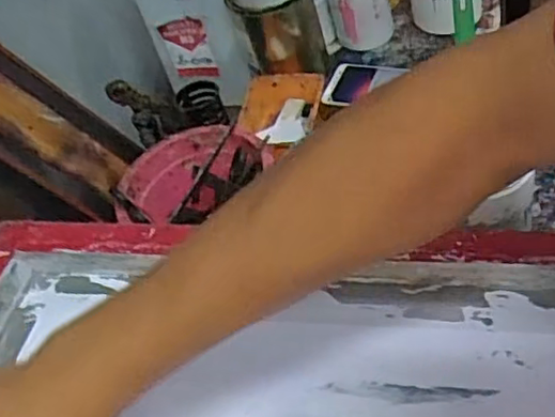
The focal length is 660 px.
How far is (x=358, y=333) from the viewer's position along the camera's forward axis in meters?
0.476

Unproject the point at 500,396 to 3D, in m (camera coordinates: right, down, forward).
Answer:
(0.147, 0.123, 0.418)

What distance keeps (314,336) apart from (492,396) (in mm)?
132

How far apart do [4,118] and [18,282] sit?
7.80 inches

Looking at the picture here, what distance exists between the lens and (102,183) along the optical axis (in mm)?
749

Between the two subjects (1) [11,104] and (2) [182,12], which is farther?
(2) [182,12]

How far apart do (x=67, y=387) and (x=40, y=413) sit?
0.015 meters

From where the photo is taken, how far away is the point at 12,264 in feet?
1.859

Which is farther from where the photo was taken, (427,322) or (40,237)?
(40,237)

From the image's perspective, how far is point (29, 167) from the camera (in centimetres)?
72.9

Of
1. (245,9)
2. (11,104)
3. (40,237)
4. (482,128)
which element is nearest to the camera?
(482,128)

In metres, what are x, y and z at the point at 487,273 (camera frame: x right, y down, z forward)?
(0.151, 0.046, 0.457)

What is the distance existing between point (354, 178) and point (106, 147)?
20.52 inches

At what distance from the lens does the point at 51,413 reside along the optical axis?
1.052 feet

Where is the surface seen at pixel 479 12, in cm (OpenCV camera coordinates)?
(29.8, -29.1, 93.2)

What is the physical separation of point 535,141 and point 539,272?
0.199 metres

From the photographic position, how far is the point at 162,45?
87.8 centimetres

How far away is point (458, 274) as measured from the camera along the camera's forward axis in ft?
1.532

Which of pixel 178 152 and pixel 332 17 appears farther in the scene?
pixel 332 17

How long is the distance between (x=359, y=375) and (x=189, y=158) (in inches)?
13.77

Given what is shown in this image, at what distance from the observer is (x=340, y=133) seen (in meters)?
0.302

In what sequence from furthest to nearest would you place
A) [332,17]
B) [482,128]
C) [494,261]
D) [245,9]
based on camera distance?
[332,17]
[245,9]
[494,261]
[482,128]

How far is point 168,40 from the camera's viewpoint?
872 millimetres
